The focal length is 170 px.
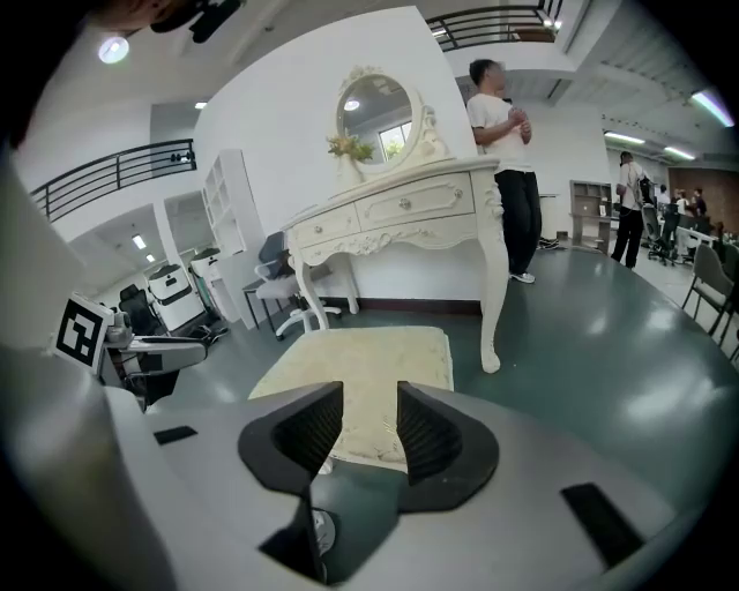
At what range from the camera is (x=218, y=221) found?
1609mm

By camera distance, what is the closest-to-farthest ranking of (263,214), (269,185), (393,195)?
(393,195) < (269,185) < (263,214)

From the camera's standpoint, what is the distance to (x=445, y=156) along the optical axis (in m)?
0.643

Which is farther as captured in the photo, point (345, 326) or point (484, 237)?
point (345, 326)

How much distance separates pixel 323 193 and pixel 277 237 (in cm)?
69.9

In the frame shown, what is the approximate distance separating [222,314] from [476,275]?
2.833m

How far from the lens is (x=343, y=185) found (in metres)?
0.861

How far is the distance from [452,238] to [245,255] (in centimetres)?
180.3

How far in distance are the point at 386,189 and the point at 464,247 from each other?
21.69 inches

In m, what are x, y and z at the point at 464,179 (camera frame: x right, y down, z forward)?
(0.253, -0.323, 0.389)

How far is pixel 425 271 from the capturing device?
1.006 m

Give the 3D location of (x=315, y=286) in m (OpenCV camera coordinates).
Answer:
(-0.511, -0.101, 1.555)

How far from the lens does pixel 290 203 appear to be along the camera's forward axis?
1260mm

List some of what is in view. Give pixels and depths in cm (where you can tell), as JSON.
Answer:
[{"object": "seat", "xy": [371, 358]}, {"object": "person", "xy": [504, 126]}, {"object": "dressing table", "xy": [404, 208], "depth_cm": 50.2}]

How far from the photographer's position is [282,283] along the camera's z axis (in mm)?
1010

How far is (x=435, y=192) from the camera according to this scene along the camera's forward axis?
0.430m

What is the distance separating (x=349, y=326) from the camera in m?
1.201

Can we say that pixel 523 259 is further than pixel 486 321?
Yes
